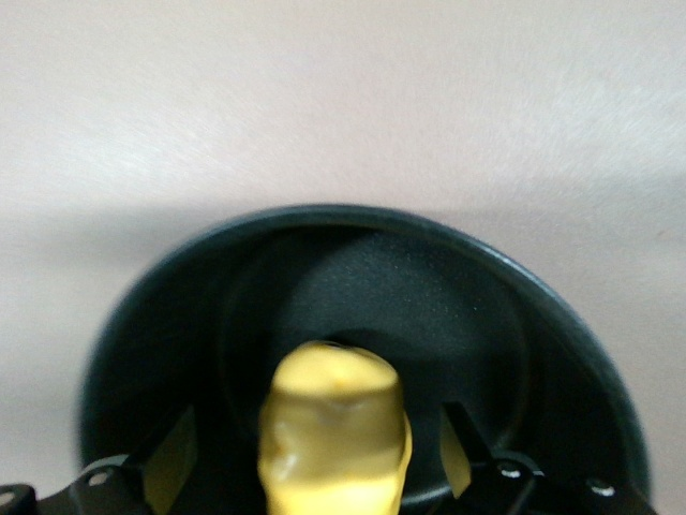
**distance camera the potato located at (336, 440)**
The potato located at (336, 440) sits about 15 centimeters away.

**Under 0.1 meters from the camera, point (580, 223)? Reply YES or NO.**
NO

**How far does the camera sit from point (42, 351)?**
24 centimeters or so.

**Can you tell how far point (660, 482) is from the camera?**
Depth: 19 centimeters.

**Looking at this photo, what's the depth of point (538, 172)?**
About 18 centimeters from the camera.

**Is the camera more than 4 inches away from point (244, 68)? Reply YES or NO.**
YES

